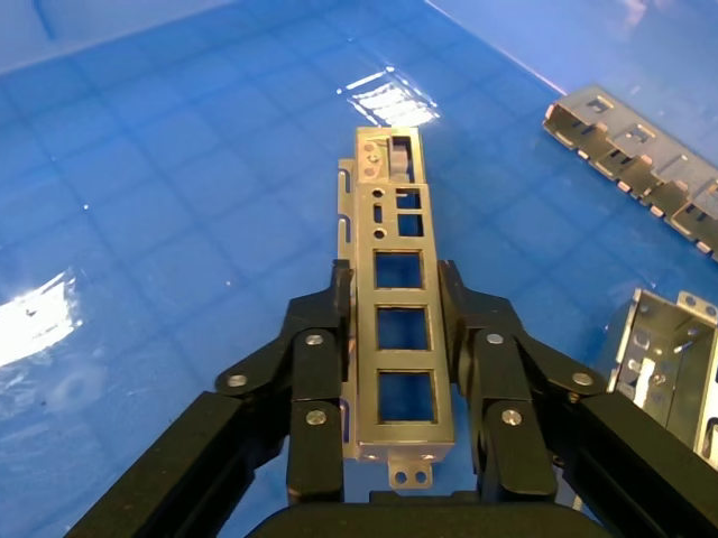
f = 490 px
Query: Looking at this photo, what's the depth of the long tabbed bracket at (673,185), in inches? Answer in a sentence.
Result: The long tabbed bracket at (673,185) has a depth from the camera of 8.3 in.
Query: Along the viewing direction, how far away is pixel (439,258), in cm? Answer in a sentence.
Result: The depth of pixel (439,258) is 20.2 cm.
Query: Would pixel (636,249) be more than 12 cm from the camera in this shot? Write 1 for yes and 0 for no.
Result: 1
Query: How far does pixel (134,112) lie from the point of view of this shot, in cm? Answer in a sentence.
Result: Pixel (134,112) lies at roughly 23.4 cm from the camera.
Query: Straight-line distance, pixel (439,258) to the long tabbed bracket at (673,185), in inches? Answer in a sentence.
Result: The segment joining pixel (439,258) and the long tabbed bracket at (673,185) has a length of 4.4 in.
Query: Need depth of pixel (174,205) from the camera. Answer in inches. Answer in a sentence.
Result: The depth of pixel (174,205) is 8.1 in.
